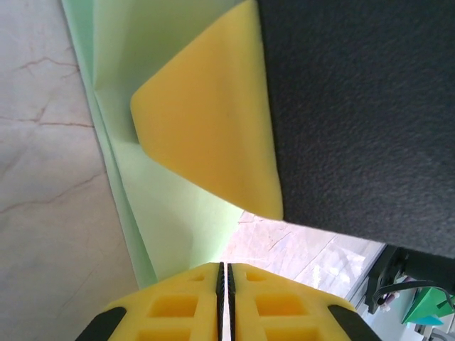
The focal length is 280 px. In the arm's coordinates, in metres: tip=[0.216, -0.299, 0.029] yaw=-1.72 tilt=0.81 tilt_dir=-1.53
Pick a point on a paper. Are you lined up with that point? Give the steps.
Paper: pixel (170, 213)
Going straight down, the gripper lands at: (199, 260)
Error right in the image ≈ -0.010 m
Error up in the image ≈ 0.023 m
Image right, in the arm's axes = (cos(yaw), sin(yaw)) = (cos(-1.72), sin(-1.72)) = (-0.149, -0.989)
Image up, in the arm's axes = (-sin(yaw), cos(yaw)) = (0.989, -0.149)
Move = error right · image right + error up · image up = -0.010 · (-0.149, -0.989) + 0.023 · (0.989, -0.149) = (0.024, 0.006) m
Goal = tip + move = (0.216, -0.299) + (0.024, 0.006) = (0.240, -0.293) m
Length of the move = √(0.024² + 0.006²) = 0.025 m
Lined up (within 0.02 m)? 0.025 ≥ 0.02, so no
